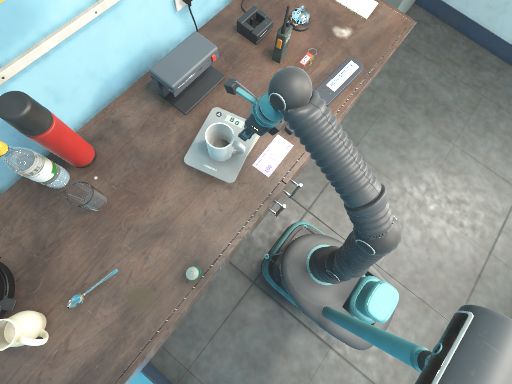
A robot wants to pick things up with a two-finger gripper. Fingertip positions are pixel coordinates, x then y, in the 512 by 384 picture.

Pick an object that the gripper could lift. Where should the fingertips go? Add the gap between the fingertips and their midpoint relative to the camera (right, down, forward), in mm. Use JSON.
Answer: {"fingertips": [[83, 214], [103, 187]], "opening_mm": 82, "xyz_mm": [-431, 23, 683]}

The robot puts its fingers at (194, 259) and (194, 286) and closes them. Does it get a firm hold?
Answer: Yes

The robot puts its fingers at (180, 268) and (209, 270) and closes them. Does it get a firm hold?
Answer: Yes

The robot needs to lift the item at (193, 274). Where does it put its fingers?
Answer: [[192, 263], [195, 283]]

